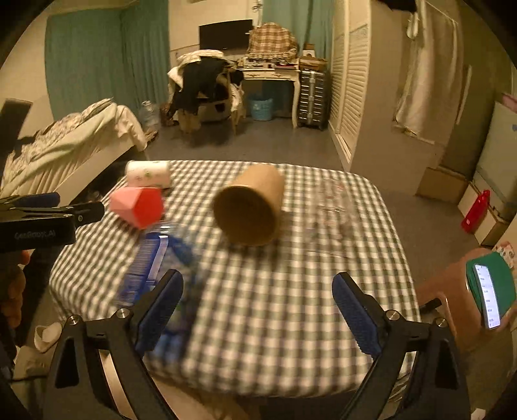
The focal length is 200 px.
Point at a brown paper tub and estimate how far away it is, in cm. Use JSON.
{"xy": [248, 206], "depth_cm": 29.4}
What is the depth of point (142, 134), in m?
1.346
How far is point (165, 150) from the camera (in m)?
1.773
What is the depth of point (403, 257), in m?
0.236
